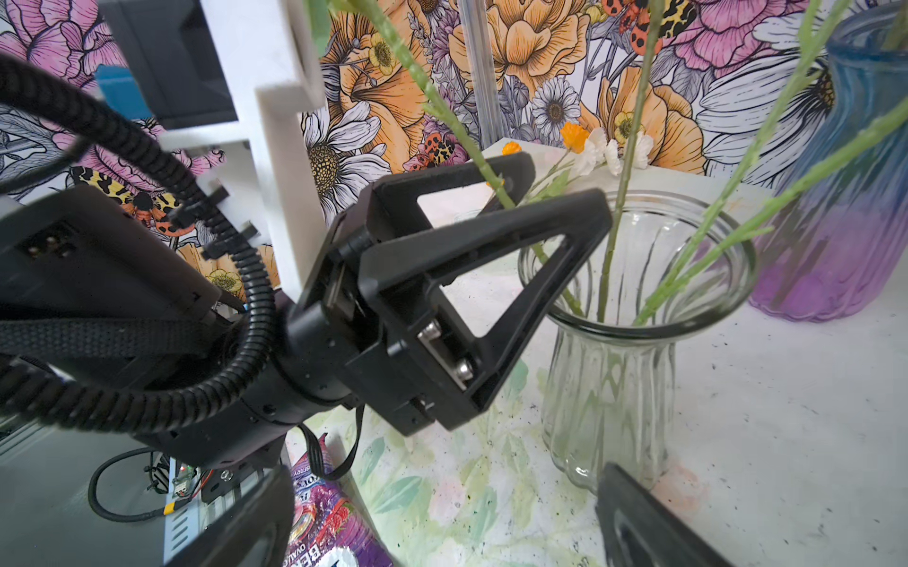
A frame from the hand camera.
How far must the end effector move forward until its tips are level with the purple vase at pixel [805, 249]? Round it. 21 cm
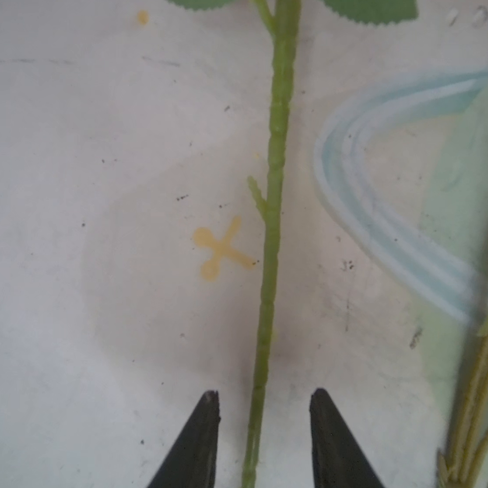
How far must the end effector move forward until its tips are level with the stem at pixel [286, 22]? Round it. 7 cm
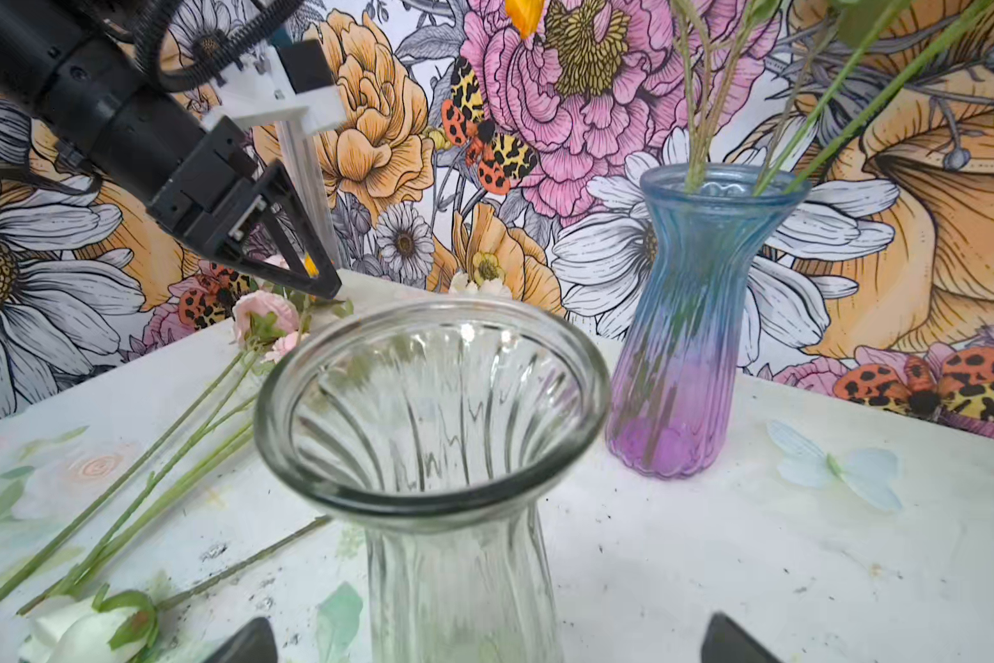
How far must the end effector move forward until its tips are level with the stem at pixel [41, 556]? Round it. 19 cm
